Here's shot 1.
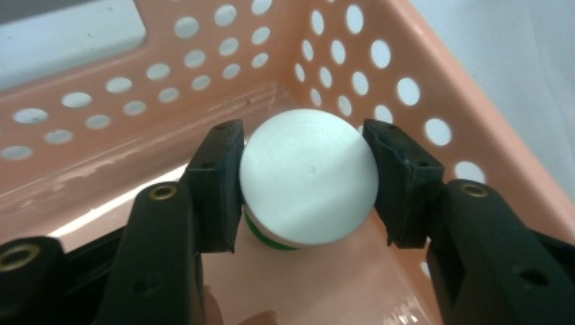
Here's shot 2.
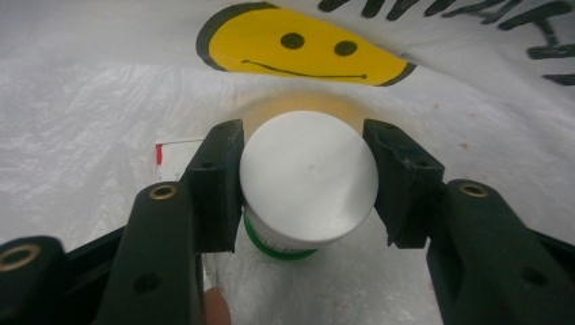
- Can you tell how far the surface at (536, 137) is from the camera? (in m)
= 0.196
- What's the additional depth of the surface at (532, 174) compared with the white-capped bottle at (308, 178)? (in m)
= 0.082
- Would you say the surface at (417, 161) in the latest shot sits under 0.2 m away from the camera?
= Yes.
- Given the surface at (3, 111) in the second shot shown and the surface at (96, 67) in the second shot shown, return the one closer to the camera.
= surface at (3, 111) in the second shot shown
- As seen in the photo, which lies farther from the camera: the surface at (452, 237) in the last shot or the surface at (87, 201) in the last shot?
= surface at (87, 201) in the last shot
